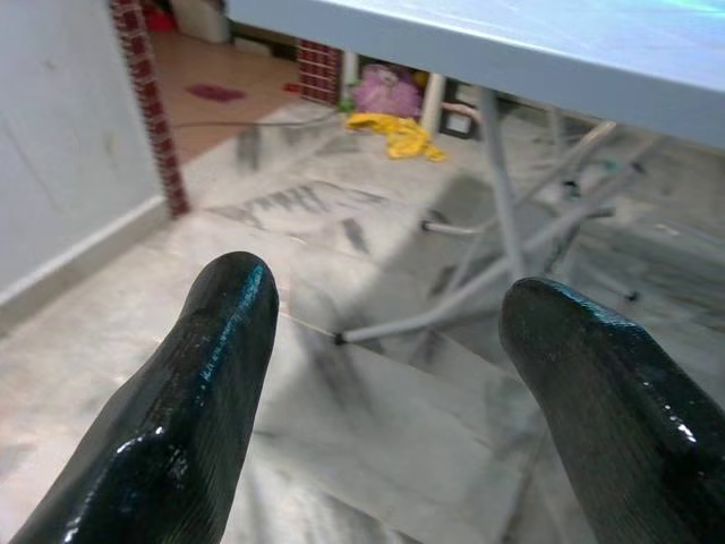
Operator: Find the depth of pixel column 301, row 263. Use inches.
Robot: 47.1 inches
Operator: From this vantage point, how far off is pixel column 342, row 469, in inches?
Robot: 33.2 inches
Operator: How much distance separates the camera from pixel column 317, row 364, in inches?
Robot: 38.6 inches
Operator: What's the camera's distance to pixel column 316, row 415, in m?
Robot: 0.905 metres
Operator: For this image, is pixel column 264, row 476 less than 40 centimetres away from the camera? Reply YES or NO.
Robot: NO
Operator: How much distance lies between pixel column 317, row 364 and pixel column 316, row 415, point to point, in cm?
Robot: 11.4 centimetres
